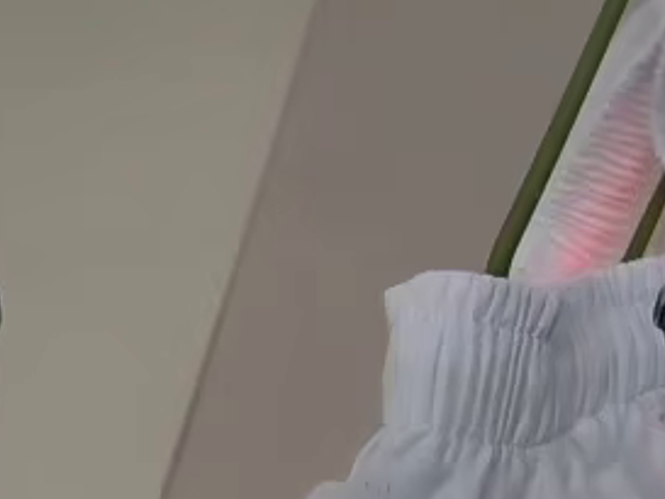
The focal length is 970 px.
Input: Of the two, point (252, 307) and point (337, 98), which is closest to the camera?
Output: Point (252, 307).
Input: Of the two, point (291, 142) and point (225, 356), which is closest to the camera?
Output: Point (225, 356).
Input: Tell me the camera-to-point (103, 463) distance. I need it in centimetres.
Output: About 39.1 cm.
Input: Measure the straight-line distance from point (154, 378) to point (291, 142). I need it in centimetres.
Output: About 15.5 cm.
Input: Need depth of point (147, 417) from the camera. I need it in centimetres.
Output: About 40.2 cm.
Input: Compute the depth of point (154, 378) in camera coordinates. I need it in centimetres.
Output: About 41.9 cm.
